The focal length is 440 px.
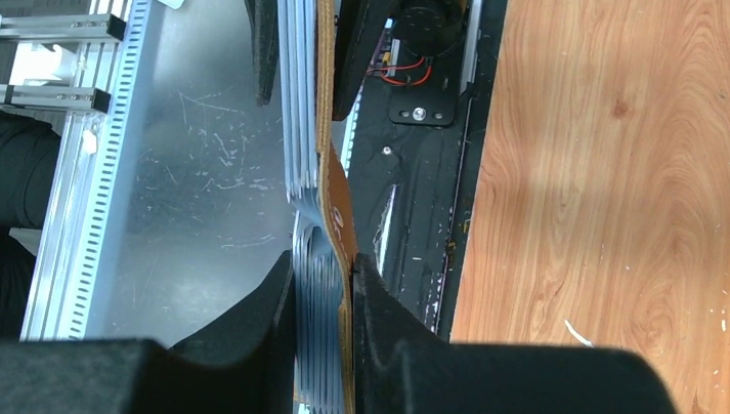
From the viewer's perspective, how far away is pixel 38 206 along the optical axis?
0.709 metres

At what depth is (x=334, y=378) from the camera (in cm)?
11.7

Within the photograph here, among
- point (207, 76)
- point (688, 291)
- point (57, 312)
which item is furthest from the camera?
point (57, 312)

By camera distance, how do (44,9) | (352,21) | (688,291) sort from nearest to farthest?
(352,21) → (688,291) → (44,9)

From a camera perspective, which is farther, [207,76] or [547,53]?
[207,76]

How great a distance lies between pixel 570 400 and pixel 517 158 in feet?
1.400

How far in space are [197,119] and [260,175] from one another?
0.128m

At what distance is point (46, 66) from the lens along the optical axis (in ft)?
2.195

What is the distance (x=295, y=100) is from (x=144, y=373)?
81mm

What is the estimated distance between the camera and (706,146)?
384mm

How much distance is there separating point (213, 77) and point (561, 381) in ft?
1.964

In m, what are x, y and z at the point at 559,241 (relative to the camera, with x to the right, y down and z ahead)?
(0.179, 0.032, 0.412)

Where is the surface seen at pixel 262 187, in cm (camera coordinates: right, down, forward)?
(-12.2, -2.4, 51.8)

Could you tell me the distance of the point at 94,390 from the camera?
1.21 inches

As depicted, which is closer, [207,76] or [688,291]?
[688,291]

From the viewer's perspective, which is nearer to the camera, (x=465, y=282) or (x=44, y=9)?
(x=465, y=282)

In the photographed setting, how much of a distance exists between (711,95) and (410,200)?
0.908ft

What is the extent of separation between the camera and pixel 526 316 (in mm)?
413

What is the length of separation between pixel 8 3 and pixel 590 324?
277.2cm

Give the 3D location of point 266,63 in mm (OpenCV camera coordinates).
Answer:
(-31, -45, 137)

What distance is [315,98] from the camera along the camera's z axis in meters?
0.104

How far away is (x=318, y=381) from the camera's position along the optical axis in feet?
0.382

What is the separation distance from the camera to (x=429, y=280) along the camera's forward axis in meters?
0.445
